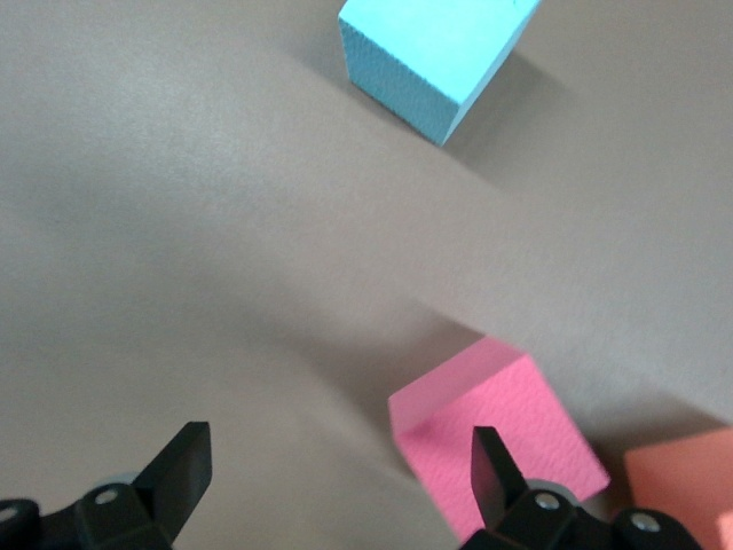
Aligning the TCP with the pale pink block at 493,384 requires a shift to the right.
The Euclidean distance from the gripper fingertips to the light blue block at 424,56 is 5.9 in.
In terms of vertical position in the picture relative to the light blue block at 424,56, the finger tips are further down.
